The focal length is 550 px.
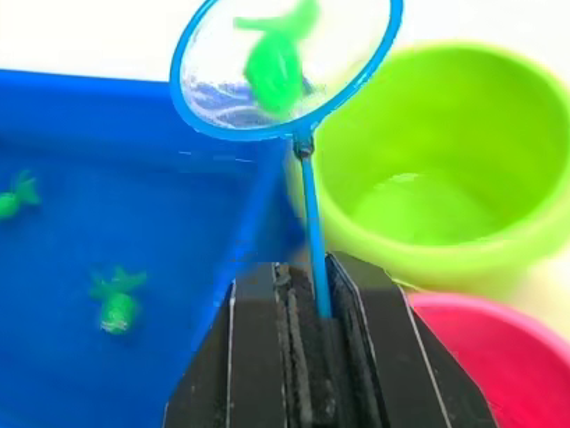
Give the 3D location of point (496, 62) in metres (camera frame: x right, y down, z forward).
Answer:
(0.089, -0.063, 0.231)

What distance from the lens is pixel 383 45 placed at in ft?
0.50

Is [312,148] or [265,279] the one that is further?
[312,148]

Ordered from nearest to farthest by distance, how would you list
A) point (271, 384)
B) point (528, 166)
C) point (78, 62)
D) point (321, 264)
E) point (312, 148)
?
point (271, 384)
point (321, 264)
point (312, 148)
point (528, 166)
point (78, 62)

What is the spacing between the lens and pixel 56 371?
28.2 centimetres

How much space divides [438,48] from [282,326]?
20.0cm

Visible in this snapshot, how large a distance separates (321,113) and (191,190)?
0.19 m

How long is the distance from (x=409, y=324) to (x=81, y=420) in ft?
0.80

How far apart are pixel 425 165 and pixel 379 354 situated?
0.24 meters

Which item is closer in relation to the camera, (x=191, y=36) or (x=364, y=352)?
(x=364, y=352)

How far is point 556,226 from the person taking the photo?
0.20 meters

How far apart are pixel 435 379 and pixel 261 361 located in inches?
0.78

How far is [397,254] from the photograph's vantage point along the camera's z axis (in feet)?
0.66

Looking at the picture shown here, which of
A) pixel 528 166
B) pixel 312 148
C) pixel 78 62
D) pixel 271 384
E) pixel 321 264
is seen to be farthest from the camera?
pixel 78 62

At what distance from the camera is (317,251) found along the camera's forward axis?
0.393 feet

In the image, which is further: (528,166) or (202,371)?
(528,166)

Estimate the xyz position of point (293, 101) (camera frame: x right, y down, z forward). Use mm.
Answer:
(2, -33, 160)

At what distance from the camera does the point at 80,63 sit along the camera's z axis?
455mm

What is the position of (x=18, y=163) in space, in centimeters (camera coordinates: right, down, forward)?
(-18.5, -3.5, 37.8)

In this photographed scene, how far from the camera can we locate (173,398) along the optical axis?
63 millimetres

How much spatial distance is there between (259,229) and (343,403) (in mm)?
180

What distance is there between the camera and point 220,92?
16.8 cm

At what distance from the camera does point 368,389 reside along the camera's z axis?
0.06 metres
